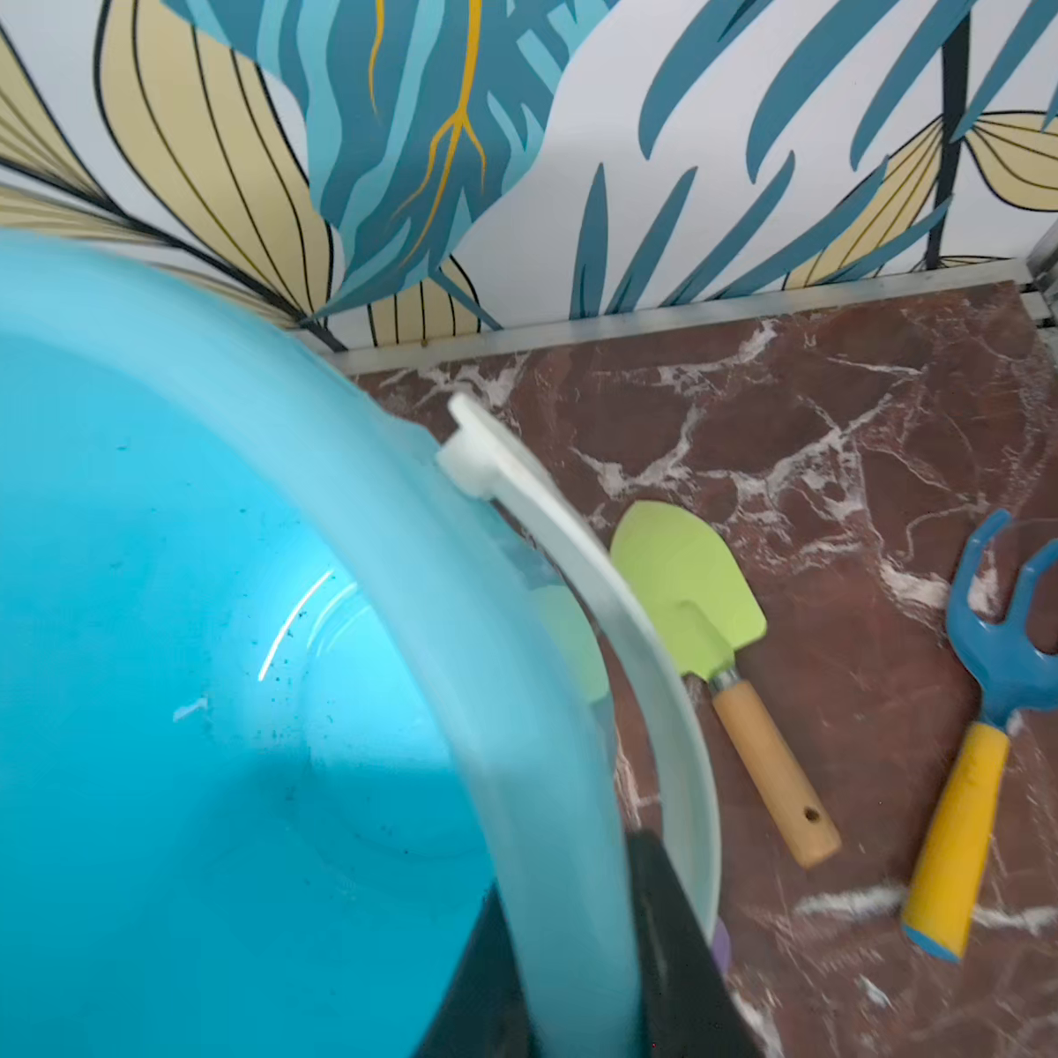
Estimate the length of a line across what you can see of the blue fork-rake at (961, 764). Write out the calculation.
Real span ≈ 19.9 cm
Opposite edges: (907, 898), (1053, 540)
Apparent span = √((1053 - 907)² + (898 - 540)²) = 387 px
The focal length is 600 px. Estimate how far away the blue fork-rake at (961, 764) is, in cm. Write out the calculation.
Distance from the camera = focal length × real span / apparent span = 600 × 19.9 / 387 = 30.9 cm
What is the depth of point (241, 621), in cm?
15.8
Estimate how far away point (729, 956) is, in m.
0.284
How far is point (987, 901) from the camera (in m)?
0.292
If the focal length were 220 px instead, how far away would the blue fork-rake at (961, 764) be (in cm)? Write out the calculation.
Distance from the camera = focal length × real span / apparent span = 220 × 19.9 / 387 = 11.3 cm
